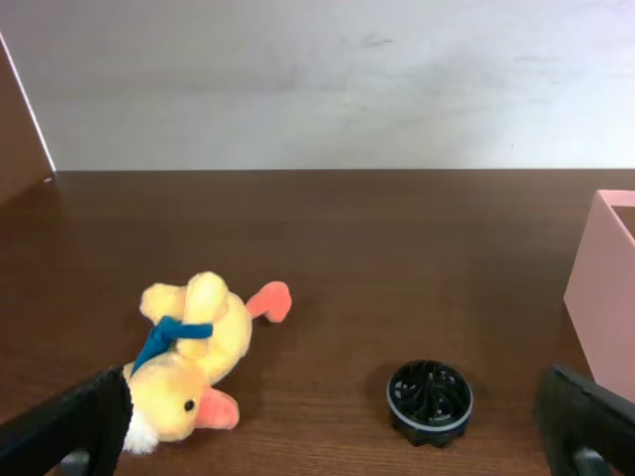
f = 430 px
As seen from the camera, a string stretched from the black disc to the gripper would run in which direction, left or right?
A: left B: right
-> A: left
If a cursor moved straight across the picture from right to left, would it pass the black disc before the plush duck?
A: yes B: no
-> A: yes
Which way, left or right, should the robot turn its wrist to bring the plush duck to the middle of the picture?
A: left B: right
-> A: left
